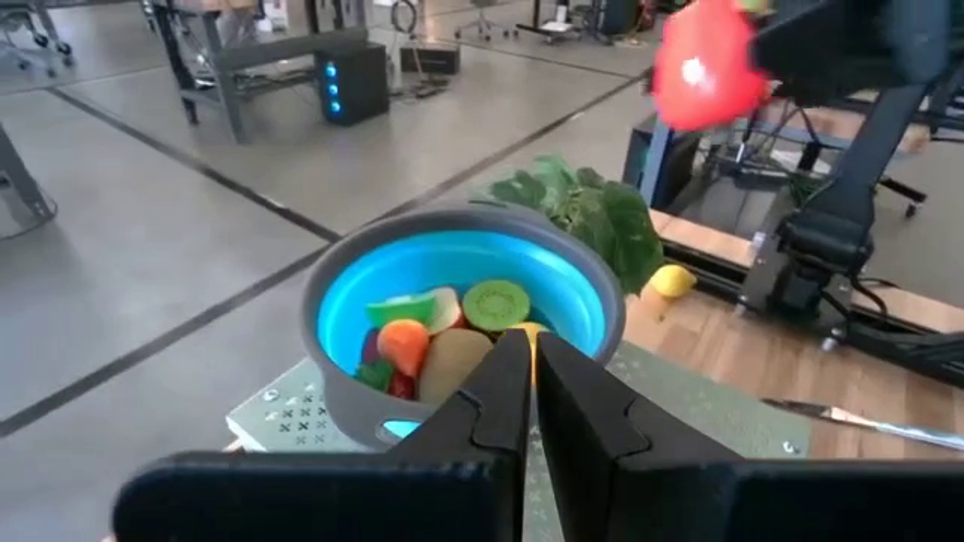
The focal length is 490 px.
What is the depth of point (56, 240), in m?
2.235
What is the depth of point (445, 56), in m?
4.572
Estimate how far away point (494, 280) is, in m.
0.373
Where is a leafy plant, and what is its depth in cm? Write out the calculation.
Position in the image: (597, 210)
Opposite edges: (529, 171), (661, 263)
Apparent span = √((661 - 529)² + (263 - 171)²) = 161 px
Real span ≈ 15.4 cm
Distance from the camera = focal length × real span / apparent span = 490 × 15.4 / 161 = 46.9 cm
